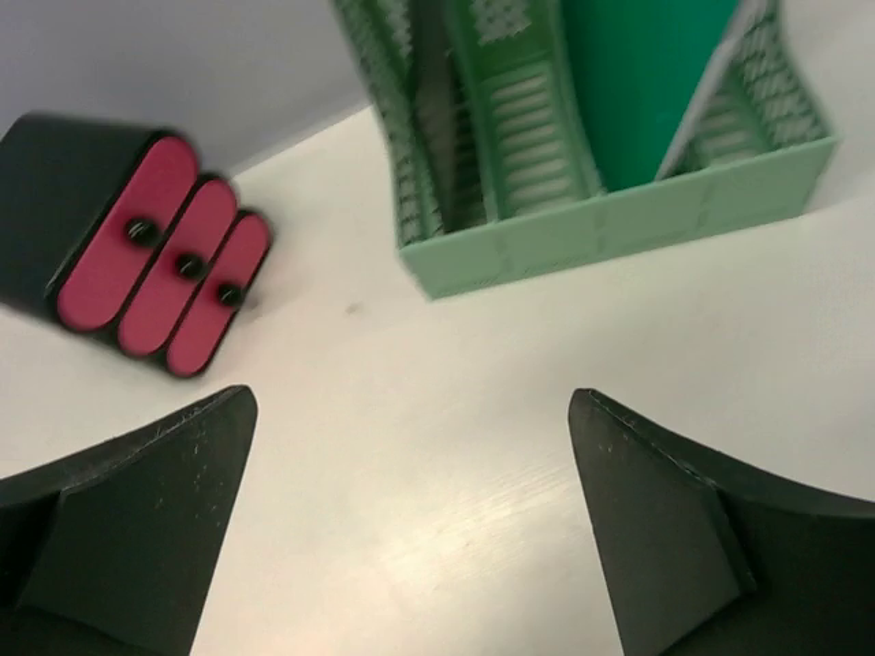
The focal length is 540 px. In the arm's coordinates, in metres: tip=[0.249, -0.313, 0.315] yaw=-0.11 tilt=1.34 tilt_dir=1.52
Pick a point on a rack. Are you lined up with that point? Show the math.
Rack: pixel (602, 205)
Going straight down, the gripper lands at: (527, 519)
Gap right in the picture ≈ 0.083 m
Gap up in the picture ≈ 0.220 m
Picture right, in the arm's axes = (cos(yaw), sin(yaw)) = (cos(-0.11), sin(-0.11)) = (0.994, -0.110)
Picture up, in the arm's axes = (-sin(yaw), cos(yaw)) = (0.110, 0.994)
Move = gap right × picture right + gap up × picture up = 0.083 × (0.994, -0.110) + 0.220 × (0.110, 0.994) = (0.107, 0.210) m
New position = tip + move = (0.249, -0.313) + (0.107, 0.210) = (0.356, -0.103) m
Distance to move = √(0.107² + 0.210²) = 0.236 m
Lined up (within 0.02 m)? 0.236 ≥ 0.02, so no
